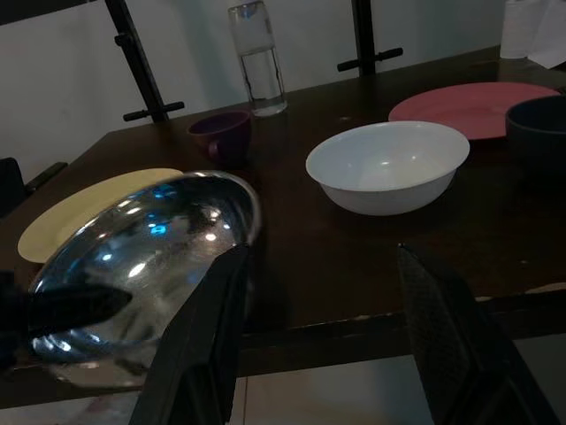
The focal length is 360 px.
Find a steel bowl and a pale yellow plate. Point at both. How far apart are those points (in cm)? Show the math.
Steel bowl: pixel (152, 245), depth ~ 30.4 cm
Pale yellow plate: pixel (64, 219), depth ~ 46.8 cm
Difference across the image ~ 17.7 cm
Depth difference = 46.8 - 30.4 = 16.4 cm
Total distance = sqrt(difference across the image**2 + depth difference**2) = sqrt(17.7**2 + 16.4**2) = 24.1 cm
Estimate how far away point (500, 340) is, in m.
0.07
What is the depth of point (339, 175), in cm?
36.7
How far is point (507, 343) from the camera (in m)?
0.07
